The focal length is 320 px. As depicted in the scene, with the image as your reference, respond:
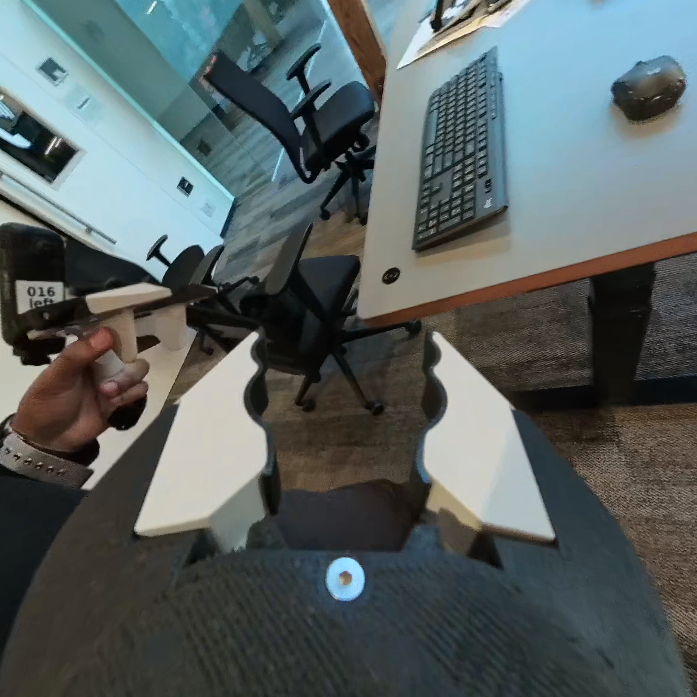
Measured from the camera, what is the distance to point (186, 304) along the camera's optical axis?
32.3cm

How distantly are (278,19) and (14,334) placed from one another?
5217 mm

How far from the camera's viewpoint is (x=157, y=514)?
0.06 m

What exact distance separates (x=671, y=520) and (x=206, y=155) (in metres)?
4.12

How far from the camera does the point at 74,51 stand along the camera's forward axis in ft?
8.06

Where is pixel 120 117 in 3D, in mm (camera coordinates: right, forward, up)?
(-1855, 2645, 1859)

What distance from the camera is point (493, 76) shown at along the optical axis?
23.19 inches

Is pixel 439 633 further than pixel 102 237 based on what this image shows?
No

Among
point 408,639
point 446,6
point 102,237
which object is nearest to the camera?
point 408,639

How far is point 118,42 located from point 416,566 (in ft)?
12.07

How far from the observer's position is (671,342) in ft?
2.97

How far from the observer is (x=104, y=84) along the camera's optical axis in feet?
8.50

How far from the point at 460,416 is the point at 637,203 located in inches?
18.25

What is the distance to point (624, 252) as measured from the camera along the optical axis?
36.5 centimetres

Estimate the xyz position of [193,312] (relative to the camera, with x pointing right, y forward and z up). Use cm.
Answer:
(-41.4, 85.1, 9.2)

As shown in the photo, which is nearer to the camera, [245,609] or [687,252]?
[245,609]

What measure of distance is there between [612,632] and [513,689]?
0.068 ft

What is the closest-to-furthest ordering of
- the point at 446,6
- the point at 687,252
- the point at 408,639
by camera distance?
the point at 408,639 → the point at 687,252 → the point at 446,6

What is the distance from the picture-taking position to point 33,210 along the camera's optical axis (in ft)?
6.51

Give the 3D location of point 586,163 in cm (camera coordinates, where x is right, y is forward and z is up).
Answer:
(32.2, 44.3, 24.8)

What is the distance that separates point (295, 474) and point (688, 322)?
1462mm

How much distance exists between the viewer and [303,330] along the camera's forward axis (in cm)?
109.2

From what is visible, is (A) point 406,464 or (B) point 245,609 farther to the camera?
(A) point 406,464
